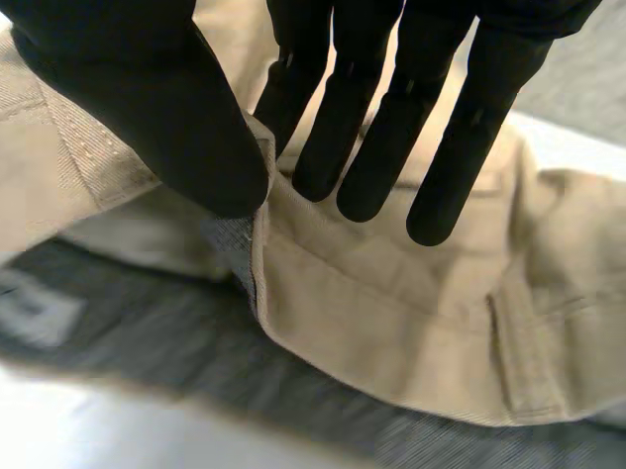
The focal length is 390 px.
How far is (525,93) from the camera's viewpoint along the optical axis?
23.80 inches

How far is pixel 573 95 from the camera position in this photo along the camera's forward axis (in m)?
0.576

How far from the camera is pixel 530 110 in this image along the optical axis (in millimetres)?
611

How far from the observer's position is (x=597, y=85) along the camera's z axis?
1.829ft

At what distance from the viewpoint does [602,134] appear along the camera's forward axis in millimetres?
577

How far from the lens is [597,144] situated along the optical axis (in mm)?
561
